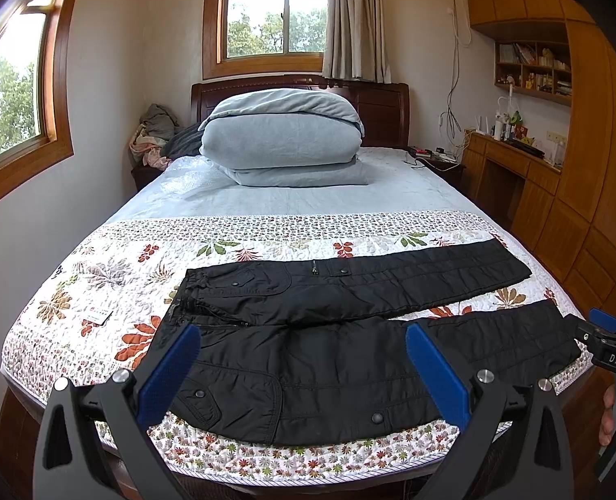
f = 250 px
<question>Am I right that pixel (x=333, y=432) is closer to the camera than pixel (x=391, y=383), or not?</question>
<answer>yes</answer>
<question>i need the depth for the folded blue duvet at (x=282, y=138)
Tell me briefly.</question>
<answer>Looks like 1004 mm.</answer>
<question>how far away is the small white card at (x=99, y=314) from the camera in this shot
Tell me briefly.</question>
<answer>424 mm.</answer>
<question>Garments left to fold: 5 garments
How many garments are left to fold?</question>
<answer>5 garments.</answer>
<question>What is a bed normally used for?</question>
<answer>Sleeping and resting.</answer>
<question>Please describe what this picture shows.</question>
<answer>The picture shows a bedroom in which a pair of black trousers is laid out on a bed with a floral cover, with robotic grippers visible in the foreground.</answer>
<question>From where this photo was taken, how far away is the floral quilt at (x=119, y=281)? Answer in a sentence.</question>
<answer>That's 541 mm.</answer>
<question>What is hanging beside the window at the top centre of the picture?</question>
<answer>It is a curtain.</answer>
